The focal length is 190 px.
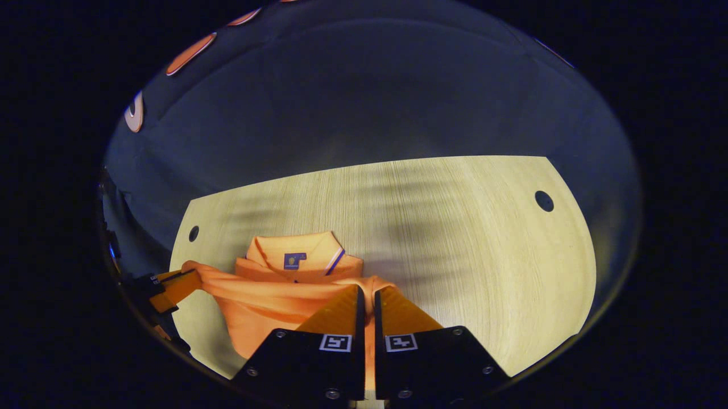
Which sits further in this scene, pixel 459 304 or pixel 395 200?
pixel 395 200

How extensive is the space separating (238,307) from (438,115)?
1.503ft

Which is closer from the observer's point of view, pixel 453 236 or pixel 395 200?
pixel 453 236

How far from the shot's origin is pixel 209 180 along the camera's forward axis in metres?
0.344

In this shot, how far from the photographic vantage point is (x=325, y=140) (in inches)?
11.07

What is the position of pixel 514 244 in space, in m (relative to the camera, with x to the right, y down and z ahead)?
(0.233, 0.062, 0.209)

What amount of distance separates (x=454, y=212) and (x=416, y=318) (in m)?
0.219

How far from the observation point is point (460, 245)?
233 mm

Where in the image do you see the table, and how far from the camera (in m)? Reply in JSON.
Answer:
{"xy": [455, 245], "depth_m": 0.235}

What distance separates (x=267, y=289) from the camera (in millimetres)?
172

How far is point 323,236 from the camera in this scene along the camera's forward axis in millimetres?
273

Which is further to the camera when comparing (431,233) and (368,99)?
(431,233)

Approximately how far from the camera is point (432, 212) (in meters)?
0.273

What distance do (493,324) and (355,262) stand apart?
0.747 feet

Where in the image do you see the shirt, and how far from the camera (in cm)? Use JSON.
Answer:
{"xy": [273, 301], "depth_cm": 16.9}

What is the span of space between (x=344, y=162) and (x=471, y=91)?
269 millimetres

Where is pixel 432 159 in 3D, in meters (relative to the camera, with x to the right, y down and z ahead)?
(0.136, -0.114, 0.338)

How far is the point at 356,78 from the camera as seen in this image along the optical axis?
16.9 centimetres

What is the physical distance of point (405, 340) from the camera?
63 millimetres
